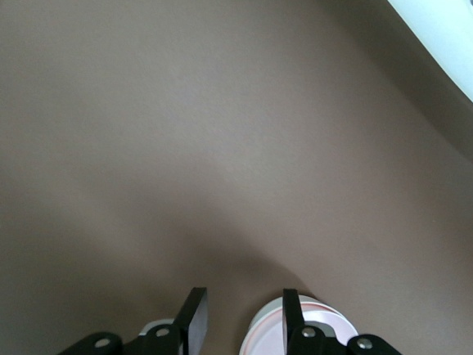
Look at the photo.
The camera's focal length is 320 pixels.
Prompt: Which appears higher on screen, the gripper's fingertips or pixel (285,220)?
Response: pixel (285,220)

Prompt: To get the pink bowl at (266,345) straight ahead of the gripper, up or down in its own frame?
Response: down

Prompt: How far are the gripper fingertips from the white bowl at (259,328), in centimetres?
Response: 17.1 cm

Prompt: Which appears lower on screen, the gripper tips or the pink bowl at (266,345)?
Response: the pink bowl at (266,345)

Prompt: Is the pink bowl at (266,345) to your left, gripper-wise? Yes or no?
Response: no

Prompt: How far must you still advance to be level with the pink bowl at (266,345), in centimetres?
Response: 13.7 cm

